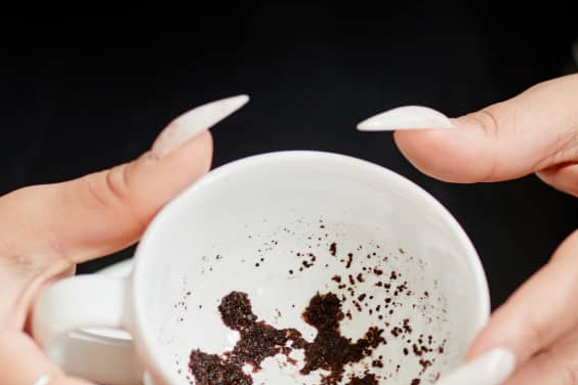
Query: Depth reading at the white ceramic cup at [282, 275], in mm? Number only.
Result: 451
